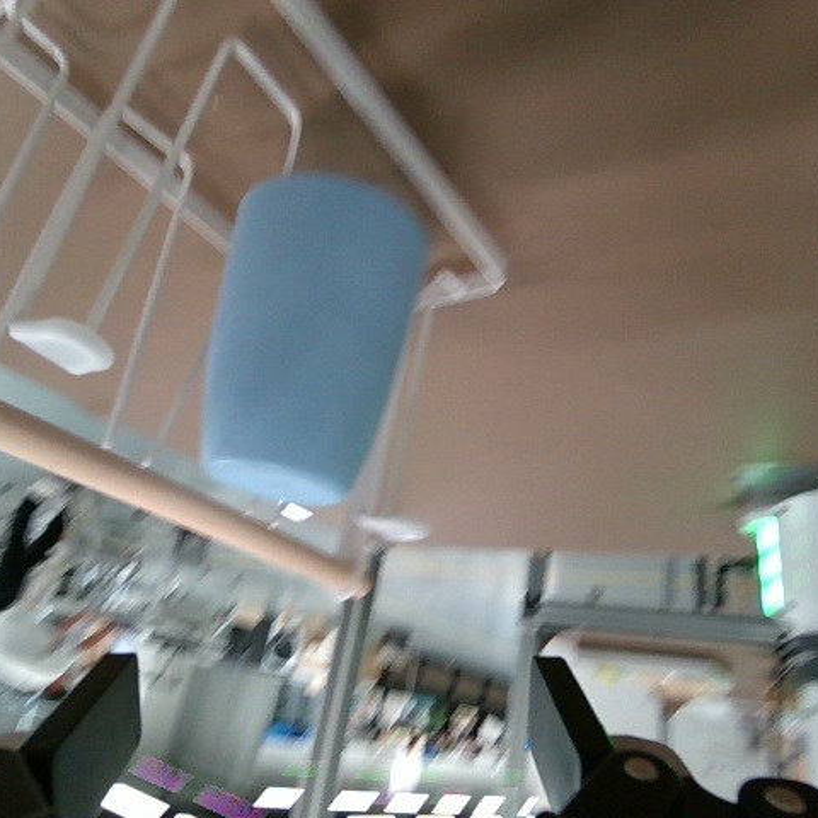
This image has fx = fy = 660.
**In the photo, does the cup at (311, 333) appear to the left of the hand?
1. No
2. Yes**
2

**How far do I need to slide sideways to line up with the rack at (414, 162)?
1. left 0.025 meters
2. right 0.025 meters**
2

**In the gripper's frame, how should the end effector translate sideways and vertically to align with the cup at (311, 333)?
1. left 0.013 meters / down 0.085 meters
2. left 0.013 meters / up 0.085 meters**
2

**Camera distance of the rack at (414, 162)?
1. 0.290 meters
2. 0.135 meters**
1

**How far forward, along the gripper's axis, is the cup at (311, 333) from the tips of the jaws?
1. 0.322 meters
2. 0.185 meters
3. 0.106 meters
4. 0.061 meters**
4

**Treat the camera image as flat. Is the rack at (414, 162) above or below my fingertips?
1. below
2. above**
2

